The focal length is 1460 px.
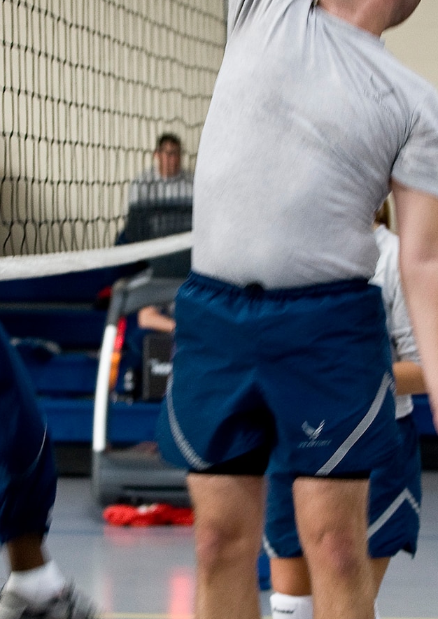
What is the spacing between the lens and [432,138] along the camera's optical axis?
2.56m

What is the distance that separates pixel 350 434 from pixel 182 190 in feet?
17.0

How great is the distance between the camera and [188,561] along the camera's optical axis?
6.01 meters

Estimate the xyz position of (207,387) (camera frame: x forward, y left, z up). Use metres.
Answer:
(2.50, 0.02, -0.13)

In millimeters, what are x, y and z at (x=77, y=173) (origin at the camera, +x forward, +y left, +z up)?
(9399, 914, 880)

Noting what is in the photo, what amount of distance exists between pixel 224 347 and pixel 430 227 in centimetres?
41

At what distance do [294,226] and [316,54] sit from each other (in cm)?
31

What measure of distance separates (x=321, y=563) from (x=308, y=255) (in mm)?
516

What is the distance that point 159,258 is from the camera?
7605 millimetres

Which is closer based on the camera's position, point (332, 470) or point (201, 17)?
point (332, 470)

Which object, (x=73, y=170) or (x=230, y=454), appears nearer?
(x=230, y=454)

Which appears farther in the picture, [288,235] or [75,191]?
[75,191]

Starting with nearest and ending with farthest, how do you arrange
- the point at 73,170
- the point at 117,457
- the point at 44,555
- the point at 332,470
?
the point at 332,470 < the point at 44,555 < the point at 117,457 < the point at 73,170

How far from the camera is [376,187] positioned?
2.55m

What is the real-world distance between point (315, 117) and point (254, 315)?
0.36m

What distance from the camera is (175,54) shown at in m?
8.52

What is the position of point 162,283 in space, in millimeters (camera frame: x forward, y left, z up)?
(7450, 287, 133)

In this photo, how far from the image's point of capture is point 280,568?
3.15m

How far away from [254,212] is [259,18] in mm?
370

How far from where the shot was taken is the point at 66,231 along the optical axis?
1010 centimetres

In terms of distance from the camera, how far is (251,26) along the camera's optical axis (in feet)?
8.57

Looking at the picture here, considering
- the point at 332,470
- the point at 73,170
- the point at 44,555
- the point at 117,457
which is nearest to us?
the point at 332,470

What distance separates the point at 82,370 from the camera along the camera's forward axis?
859 cm
